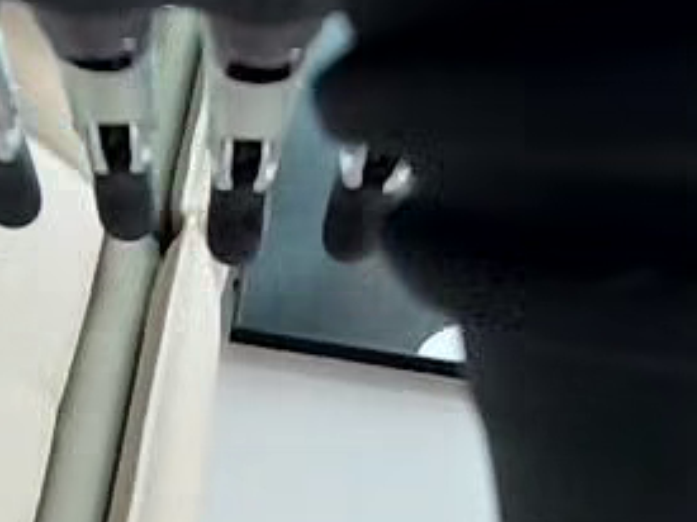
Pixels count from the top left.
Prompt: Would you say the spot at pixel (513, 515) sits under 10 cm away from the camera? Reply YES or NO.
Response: YES

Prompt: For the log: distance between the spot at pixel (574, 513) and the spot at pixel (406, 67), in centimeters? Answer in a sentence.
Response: In the real scene, the spot at pixel (574, 513) and the spot at pixel (406, 67) are separated by 4.6 cm, point to point.

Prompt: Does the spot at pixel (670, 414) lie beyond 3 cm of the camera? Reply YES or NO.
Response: YES

